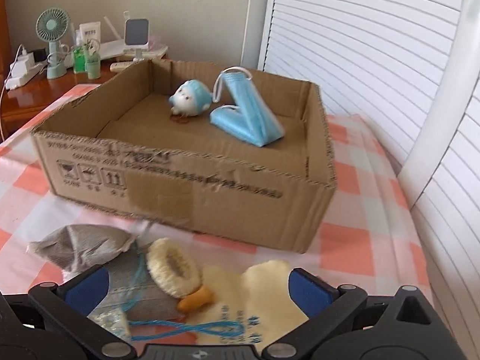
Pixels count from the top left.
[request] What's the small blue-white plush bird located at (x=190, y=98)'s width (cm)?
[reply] 5.6 cm or so.
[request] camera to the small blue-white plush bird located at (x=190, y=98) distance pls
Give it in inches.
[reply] 13.2 in or so.
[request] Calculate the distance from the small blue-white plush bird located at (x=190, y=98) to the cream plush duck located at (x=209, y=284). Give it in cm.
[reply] Looks like 23.6 cm.
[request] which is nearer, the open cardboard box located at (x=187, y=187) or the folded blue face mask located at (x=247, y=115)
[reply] The open cardboard box, I think.
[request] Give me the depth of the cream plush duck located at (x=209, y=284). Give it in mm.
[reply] 193 mm from the camera.
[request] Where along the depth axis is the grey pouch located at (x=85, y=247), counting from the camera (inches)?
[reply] Depth: 7.1 in.
